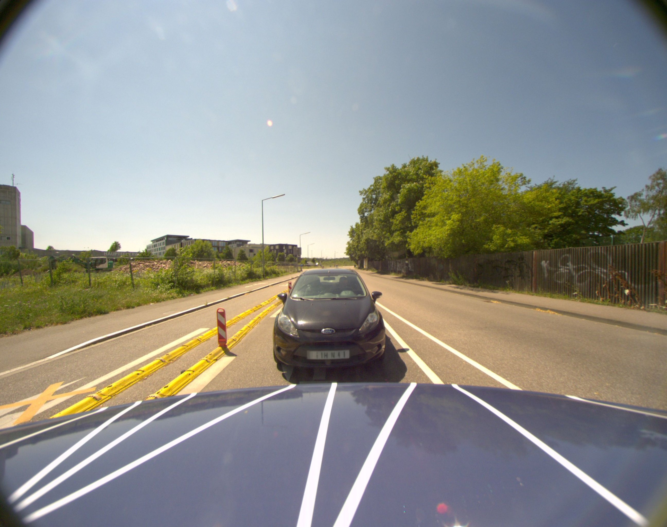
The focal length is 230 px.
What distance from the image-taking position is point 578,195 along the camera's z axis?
1760 inches

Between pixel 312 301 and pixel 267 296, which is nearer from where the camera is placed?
pixel 312 301

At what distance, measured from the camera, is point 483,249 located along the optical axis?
13.9 metres

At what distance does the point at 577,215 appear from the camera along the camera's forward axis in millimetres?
46510

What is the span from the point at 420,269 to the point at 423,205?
249 inches

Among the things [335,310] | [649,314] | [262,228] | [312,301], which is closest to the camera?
[335,310]

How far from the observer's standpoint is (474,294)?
12046 millimetres

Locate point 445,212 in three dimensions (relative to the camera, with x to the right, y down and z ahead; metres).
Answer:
(7.14, -3.46, 15.17)

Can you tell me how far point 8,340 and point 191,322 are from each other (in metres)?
3.53

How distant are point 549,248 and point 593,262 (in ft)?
172

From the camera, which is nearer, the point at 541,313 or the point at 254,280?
the point at 541,313

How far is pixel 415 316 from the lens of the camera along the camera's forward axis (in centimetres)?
738

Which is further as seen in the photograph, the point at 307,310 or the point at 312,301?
the point at 312,301

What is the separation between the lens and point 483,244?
51.0 ft

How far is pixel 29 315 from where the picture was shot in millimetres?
6459

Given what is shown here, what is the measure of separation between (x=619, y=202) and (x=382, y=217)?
205 ft

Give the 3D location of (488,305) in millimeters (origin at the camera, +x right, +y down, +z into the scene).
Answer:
(6519, 1650, 9971)

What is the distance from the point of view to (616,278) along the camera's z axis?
7.67 m

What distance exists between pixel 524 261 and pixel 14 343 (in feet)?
57.9

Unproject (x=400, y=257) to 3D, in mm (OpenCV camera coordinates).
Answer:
(8254, -1066, 29306)

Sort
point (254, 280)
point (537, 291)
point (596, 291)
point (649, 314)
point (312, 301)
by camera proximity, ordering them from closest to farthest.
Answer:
point (312, 301), point (649, 314), point (596, 291), point (537, 291), point (254, 280)

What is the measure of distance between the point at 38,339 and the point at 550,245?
218 ft

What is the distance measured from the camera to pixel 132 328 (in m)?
6.34
